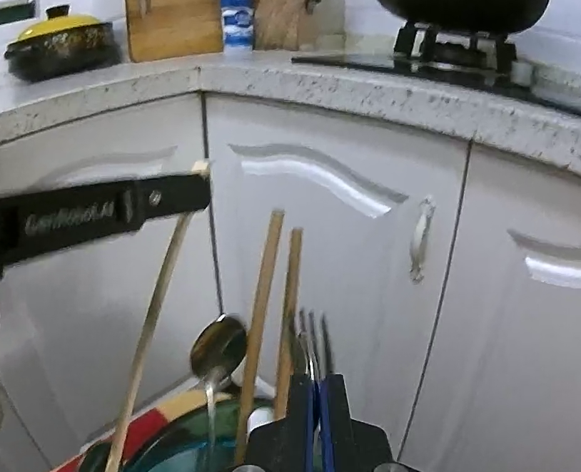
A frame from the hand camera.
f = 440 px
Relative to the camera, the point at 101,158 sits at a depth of 60.9 centimeters.
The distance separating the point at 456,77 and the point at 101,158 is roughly 50.4 centimeters.
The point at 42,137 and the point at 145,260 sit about 28.9 centimeters from each other.
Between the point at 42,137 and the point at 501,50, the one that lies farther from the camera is the point at 501,50.
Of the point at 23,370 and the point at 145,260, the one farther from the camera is the point at 145,260.
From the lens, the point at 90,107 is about 54.7 centimeters away.
